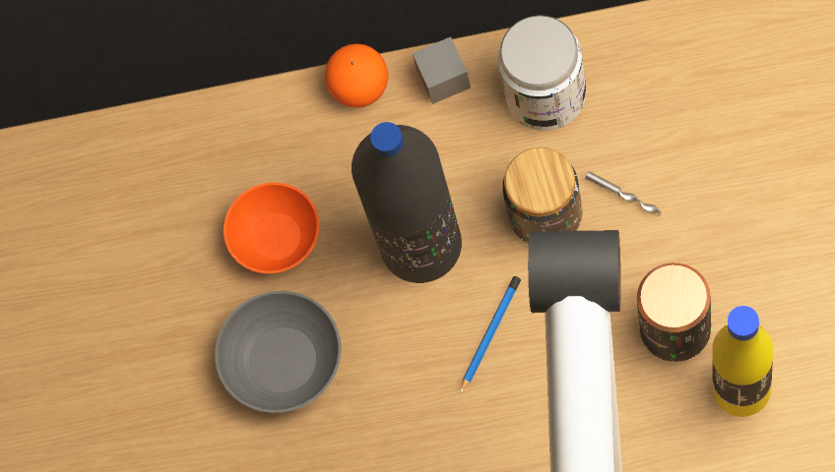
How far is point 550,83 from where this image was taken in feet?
9.057

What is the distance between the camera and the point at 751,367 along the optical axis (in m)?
2.601

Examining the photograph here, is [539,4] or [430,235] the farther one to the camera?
[539,4]

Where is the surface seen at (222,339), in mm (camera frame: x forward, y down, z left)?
(2799, 109, 205)

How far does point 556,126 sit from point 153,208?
447 mm

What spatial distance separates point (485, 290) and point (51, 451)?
1.605 ft

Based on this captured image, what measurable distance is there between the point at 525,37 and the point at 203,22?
71.1 centimetres

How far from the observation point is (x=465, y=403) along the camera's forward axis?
2780mm

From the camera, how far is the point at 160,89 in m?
3.544

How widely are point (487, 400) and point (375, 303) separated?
16.3cm

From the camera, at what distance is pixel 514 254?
283.0cm

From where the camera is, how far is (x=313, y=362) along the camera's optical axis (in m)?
2.809

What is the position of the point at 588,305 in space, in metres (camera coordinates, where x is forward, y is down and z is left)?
(2.139, 0.056, -0.137)

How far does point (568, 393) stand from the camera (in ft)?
7.005

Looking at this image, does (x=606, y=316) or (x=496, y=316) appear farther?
(x=496, y=316)

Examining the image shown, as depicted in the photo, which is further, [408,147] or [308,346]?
[308,346]

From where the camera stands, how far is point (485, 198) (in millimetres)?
2855
